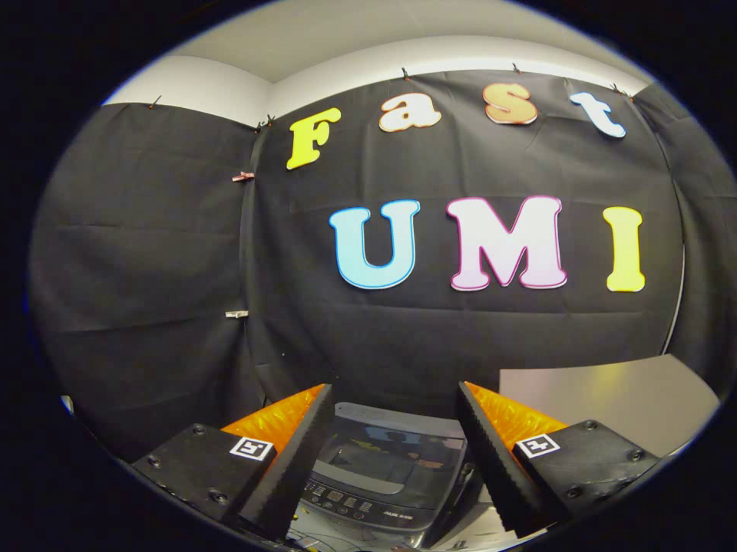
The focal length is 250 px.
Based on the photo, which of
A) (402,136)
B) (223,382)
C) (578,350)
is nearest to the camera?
(578,350)

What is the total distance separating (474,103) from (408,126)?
0.908 ft

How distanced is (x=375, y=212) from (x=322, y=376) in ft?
2.495

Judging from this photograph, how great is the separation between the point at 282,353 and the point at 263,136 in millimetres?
1327

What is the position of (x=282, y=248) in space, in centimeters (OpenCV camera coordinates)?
(-36.7, -13.7, 101.8)

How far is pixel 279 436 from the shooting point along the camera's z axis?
0.263 ft

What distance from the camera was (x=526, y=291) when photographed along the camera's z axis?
0.619m

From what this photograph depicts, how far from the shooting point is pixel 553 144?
54.3cm

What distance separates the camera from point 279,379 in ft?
3.439

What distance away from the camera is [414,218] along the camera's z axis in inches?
30.17

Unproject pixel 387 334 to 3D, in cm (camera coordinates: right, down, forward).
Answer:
(6.0, 22.4, 81.5)

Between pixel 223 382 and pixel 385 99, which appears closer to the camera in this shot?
pixel 385 99

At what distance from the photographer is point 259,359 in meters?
1.059

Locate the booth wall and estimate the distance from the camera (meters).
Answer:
(436, 330), 0.742 meters

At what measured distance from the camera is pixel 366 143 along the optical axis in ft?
2.756

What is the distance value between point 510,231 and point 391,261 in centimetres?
38.9

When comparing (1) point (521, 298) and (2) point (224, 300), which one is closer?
(1) point (521, 298)

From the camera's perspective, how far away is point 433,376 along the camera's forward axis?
29.38 inches
